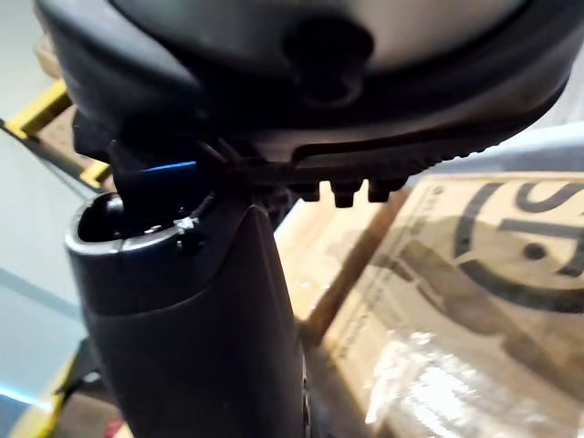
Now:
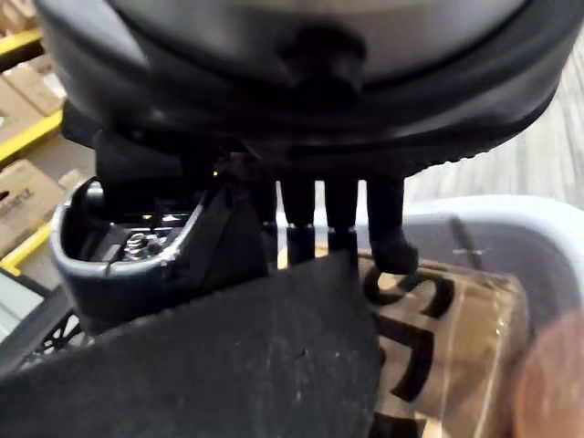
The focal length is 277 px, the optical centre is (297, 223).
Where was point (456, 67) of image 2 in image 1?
on the gripper
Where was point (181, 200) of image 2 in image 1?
moved
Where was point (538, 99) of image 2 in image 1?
on the gripper
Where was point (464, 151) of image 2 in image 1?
on the gripper
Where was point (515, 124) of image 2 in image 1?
on the gripper
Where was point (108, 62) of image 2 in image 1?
on the gripper
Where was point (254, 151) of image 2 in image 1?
on the gripper
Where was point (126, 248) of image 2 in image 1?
on the gripper
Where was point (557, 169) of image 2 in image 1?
out of view
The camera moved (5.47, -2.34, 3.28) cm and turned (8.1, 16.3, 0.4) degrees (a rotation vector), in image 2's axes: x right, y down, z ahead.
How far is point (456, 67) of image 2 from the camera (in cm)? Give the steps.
Same point in image 1: it moves with the camera, so can't triangulate
Depth ~ 5.1 cm
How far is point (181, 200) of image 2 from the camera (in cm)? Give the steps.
Same point in image 1: it moved, so can't triangulate
Depth ~ 6.5 cm
